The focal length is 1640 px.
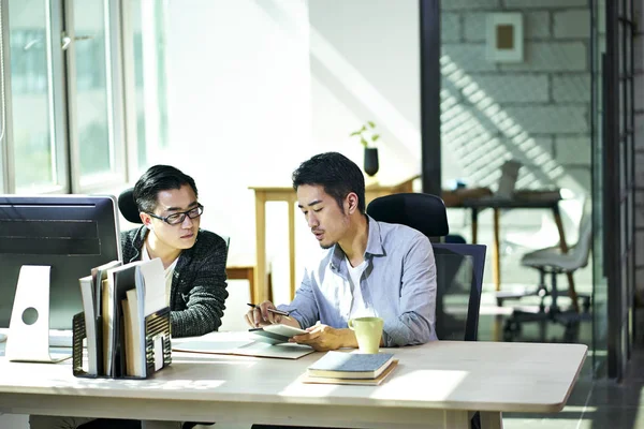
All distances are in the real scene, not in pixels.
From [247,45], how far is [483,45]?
1933 mm

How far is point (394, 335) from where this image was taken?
4257 mm

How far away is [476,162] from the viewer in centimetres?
751

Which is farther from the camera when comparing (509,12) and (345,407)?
(509,12)

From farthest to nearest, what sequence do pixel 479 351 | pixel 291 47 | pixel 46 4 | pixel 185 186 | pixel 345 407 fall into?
pixel 291 47, pixel 46 4, pixel 185 186, pixel 479 351, pixel 345 407

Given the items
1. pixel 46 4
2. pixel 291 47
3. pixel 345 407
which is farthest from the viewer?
pixel 291 47

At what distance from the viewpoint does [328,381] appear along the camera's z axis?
11.9 feet

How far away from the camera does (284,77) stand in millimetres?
9011

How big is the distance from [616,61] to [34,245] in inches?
162

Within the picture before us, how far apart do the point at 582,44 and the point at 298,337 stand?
3.73 metres

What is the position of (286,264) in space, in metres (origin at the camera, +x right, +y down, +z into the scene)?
(-0.19, 0.26, 8.69)

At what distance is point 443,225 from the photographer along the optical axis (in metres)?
4.79

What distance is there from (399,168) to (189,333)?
3.50 metres

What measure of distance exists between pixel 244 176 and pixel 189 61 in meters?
0.72

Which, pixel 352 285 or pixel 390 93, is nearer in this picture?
pixel 352 285

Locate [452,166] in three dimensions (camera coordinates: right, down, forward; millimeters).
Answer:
(600, -220, 7528)

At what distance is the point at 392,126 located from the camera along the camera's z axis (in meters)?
7.91

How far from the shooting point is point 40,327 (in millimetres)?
4098

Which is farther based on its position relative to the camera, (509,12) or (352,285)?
(509,12)

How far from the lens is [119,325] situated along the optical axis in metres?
3.86

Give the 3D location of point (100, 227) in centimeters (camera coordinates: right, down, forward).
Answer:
(-55, 3, 404)

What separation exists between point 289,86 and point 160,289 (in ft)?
16.7

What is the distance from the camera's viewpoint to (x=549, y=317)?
7.70 meters
